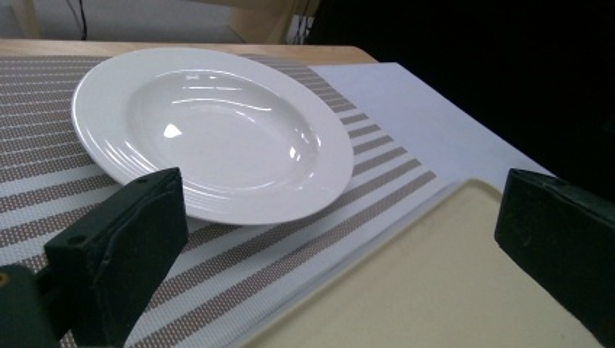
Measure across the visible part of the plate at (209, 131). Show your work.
Physical span ≈ 20.3 cm
Opposite edges: (86, 75), (342, 192)
Span in the image = √((342 - 86)² + (192 - 75)²) = 281 px
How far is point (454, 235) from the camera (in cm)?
29.6
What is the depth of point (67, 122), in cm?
23.4
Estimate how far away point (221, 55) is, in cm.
31.6
